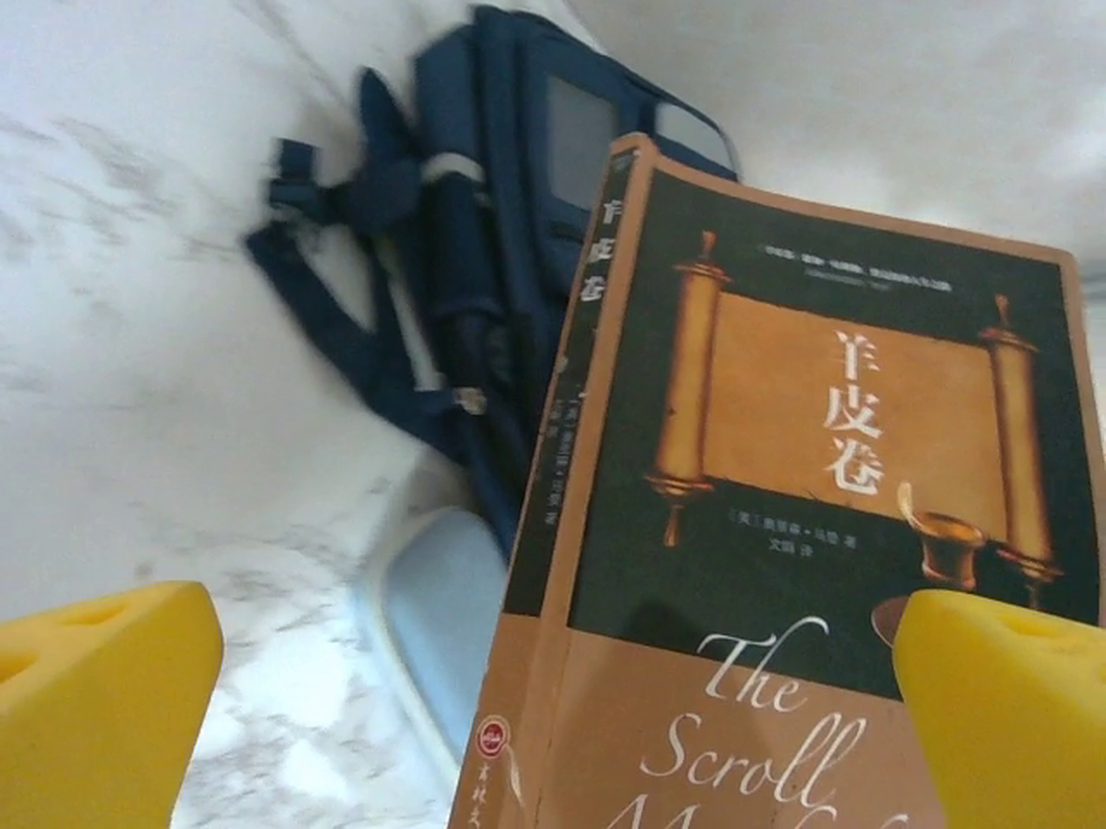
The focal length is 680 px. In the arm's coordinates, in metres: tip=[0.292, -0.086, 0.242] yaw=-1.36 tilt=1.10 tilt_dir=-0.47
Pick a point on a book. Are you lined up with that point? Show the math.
Book: pixel (830, 432)
Spot straight below the gripper: (55, 588)
Gap right in the picture: about 0.106 m
Gap up in the picture: about 0.045 m
Picture right, in the arm's axes = (cos(yaw), sin(yaw)) = (cos(-1.36), sin(-1.36)) = (0.209, -0.978)
Picture up, in the arm's axes = (-sin(yaw), cos(yaw)) = (0.978, 0.209)
Move = gap right * picture right + gap up * picture up = 0.106 * (0.209, -0.978) + 0.045 * (0.978, 0.209) = (0.066, -0.094) m
Goal = tip + move = (0.292, -0.086) + (0.066, -0.094) = (0.358, -0.180) m
Length of the move = sqrt(0.066^2 + (-0.094)^2) = 0.115 m
Lined up (within 0.02 m)? 0.115 >= 0.02, so no
